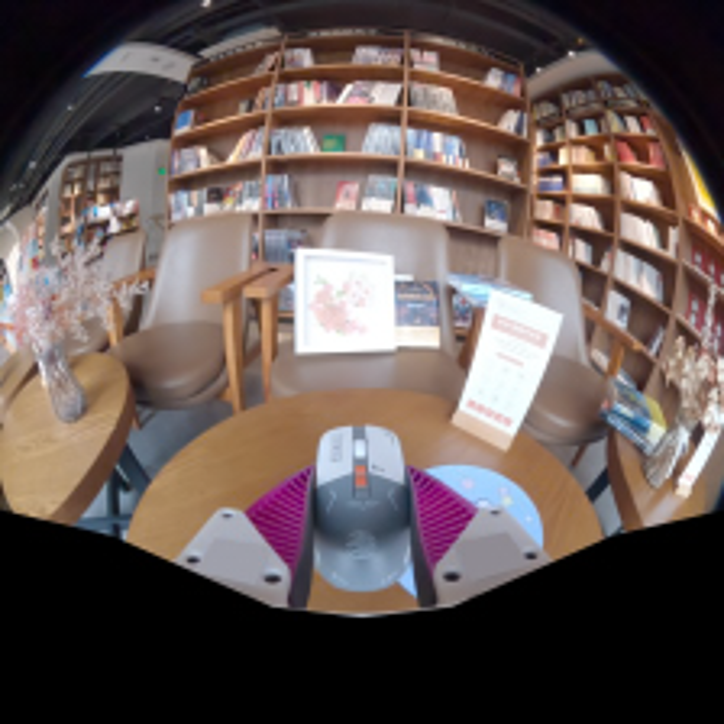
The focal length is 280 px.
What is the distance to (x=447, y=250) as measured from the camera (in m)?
0.890

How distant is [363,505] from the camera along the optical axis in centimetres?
11.4

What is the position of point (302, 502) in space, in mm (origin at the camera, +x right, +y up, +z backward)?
(-26, -62, -111)

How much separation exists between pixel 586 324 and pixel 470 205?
67.44 inches

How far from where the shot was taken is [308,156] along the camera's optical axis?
4.536ft

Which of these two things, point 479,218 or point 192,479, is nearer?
point 192,479

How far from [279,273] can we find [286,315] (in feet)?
3.889

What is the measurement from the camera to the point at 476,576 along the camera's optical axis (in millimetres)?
58

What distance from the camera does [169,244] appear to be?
874 mm

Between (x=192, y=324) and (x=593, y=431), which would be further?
(x=192, y=324)

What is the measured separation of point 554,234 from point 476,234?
1588 mm

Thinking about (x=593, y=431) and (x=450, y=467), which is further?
(x=593, y=431)

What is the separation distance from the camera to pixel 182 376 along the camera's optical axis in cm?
62.9

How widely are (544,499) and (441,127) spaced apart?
2.062 metres

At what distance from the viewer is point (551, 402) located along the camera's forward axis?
0.649 meters

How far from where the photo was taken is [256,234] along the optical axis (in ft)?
5.524

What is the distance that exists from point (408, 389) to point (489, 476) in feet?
1.136

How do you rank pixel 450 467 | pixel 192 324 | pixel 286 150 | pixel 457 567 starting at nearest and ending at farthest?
pixel 457 567
pixel 450 467
pixel 192 324
pixel 286 150

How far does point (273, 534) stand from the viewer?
0.085 m

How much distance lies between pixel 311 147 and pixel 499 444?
183.8 cm

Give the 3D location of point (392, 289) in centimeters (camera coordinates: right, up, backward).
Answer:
(8.9, 21.1, -81.3)

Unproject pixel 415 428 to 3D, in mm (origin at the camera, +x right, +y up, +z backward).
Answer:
(79, -100, -410)

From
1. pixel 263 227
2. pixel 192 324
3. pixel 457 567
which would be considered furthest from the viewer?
pixel 263 227
